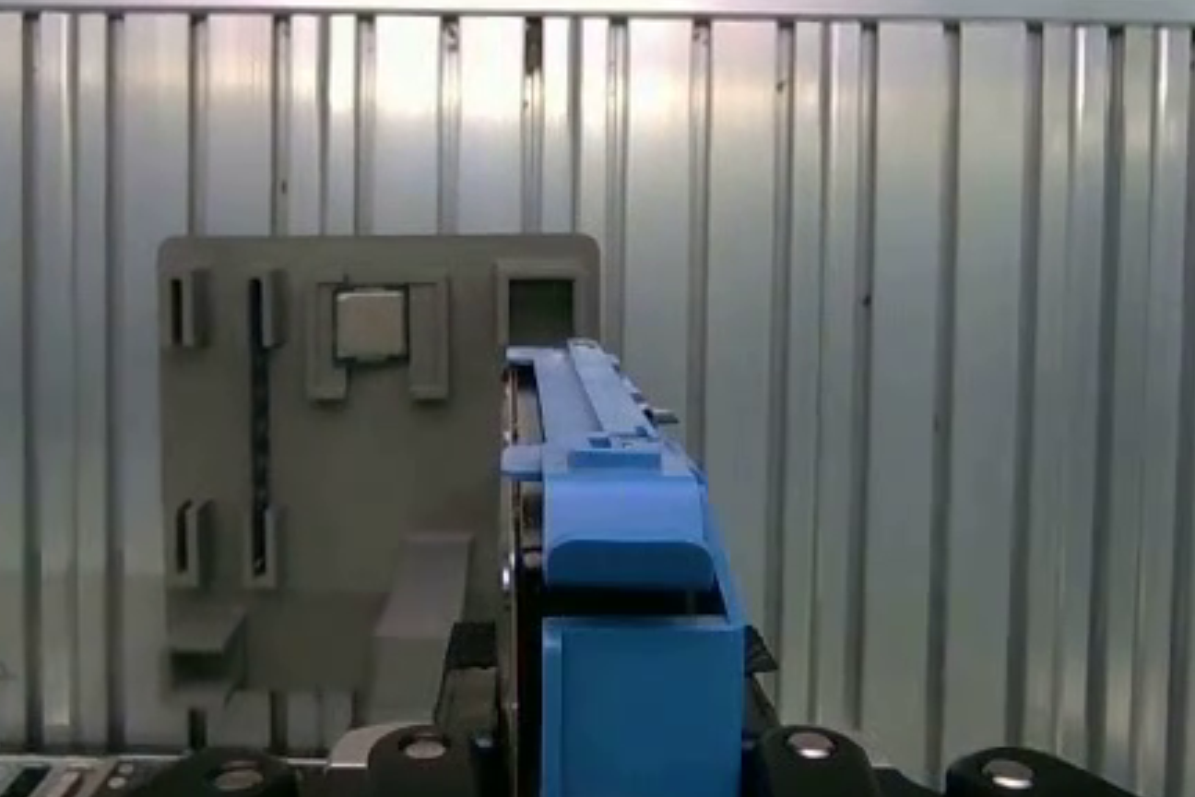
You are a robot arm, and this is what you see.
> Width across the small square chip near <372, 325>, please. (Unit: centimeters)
3 centimeters, roughly.
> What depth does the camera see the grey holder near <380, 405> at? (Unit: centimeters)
Maybe 52 centimeters.
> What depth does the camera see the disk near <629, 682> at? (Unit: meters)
Approximately 0.11 meters.
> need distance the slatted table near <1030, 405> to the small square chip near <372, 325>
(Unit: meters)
It comes to 0.32 meters.
